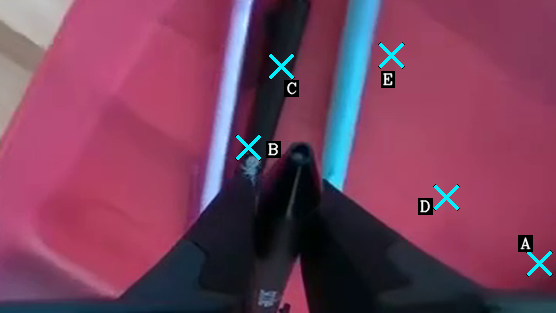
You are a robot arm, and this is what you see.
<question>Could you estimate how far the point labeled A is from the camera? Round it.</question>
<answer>7 in</answer>
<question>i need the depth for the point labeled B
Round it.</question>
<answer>7 in</answer>
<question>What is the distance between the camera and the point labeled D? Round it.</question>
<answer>7 in</answer>
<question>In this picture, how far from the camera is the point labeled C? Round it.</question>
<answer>6 in</answer>
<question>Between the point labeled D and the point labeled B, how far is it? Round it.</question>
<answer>3 in</answer>
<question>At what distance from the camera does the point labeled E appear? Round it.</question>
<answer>6 in</answer>
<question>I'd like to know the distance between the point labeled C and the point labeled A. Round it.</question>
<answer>5 in</answer>
